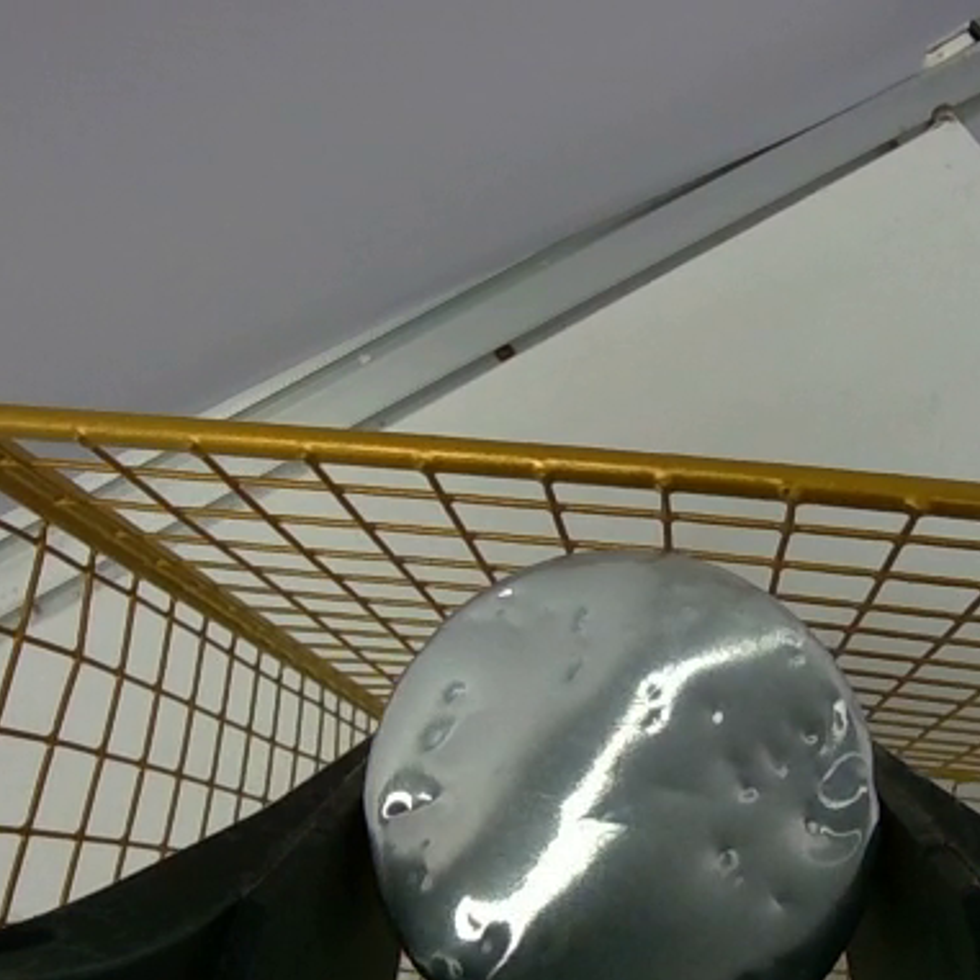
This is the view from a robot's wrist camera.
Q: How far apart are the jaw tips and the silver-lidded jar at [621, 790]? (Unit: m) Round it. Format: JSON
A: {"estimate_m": 0.05}
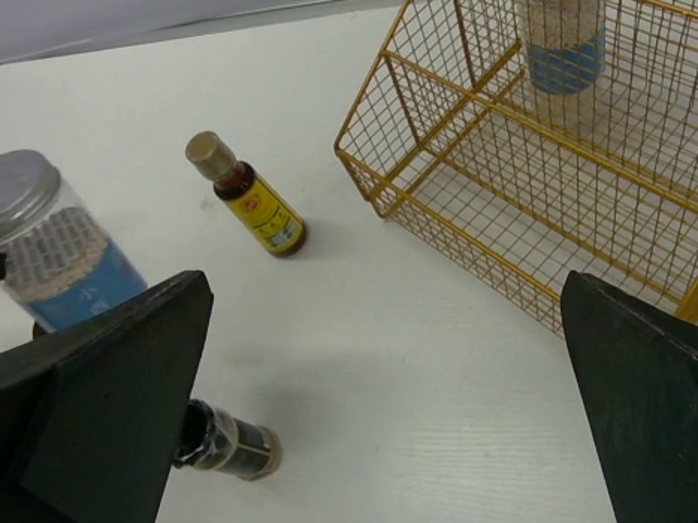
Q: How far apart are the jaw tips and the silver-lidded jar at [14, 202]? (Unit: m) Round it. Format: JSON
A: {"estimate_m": 0.22}
